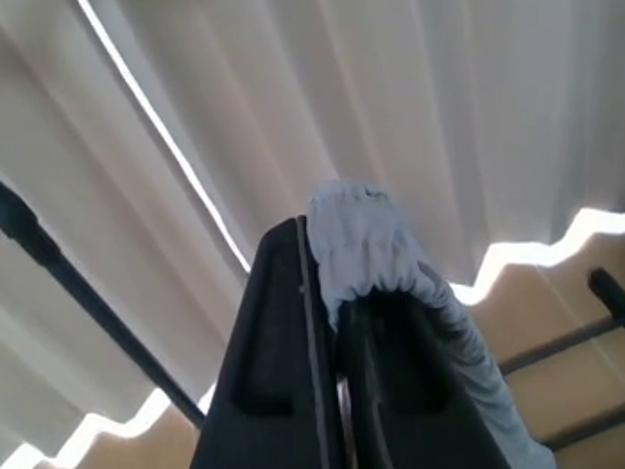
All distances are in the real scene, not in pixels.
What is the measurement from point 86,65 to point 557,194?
0.861 metres

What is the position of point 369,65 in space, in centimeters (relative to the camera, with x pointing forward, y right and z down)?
(85.4, 8.0, -24.3)

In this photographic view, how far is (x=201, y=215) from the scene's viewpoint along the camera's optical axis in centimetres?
92.6

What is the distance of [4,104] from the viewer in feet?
2.446

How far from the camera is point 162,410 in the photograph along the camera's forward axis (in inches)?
50.46

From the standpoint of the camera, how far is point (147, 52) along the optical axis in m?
0.724

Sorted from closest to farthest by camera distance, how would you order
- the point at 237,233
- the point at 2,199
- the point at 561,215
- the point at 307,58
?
the point at 2,199
the point at 307,58
the point at 237,233
the point at 561,215

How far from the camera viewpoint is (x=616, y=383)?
1057 millimetres

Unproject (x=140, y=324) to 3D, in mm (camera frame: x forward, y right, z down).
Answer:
(1058, -322, 168)

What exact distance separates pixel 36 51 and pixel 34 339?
56.1 centimetres

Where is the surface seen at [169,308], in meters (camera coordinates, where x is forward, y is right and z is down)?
(1.089, -0.275, 0.141)

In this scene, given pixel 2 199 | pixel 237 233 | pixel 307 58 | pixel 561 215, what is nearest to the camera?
pixel 2 199

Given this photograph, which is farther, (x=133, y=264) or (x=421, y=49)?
(x=133, y=264)

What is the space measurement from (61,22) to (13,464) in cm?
108.2

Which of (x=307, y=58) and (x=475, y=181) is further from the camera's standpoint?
(x=475, y=181)

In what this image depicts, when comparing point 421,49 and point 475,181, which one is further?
point 475,181

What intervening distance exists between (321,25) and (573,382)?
2.544 feet

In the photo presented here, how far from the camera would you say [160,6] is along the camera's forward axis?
0.717 metres

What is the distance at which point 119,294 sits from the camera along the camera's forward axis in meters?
0.994

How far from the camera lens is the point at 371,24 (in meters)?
0.809

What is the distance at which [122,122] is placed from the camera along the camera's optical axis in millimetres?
781

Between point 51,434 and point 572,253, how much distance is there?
3.946 feet

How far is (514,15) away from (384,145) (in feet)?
0.857
